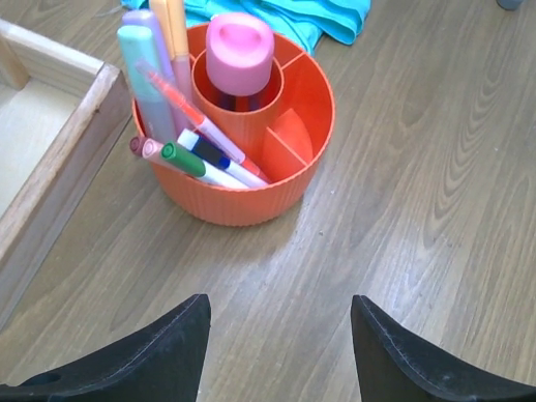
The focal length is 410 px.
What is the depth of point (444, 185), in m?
0.421
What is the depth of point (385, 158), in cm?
41.9
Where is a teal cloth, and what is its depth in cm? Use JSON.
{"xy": [301, 21], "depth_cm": 43.5}
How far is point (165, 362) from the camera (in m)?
0.100
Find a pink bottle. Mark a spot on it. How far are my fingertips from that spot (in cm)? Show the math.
Where the fingertips would meet: at (279, 304), depth ~ 14.9 cm
Pink bottle: at (239, 38), depth ~ 24.0 cm
Forward = object depth - fingertip depth = 24.0 - 14.9 = 9.1 cm
Right of the fingertips ~ -2.8 cm
Down from the fingertips ~ -14.7 cm
Total distance = sqrt(forward**2 + right**2 + down**2) = sqrt(9.1**2 + (-2.8)**2 + (-14.7)**2) = 17.5 cm
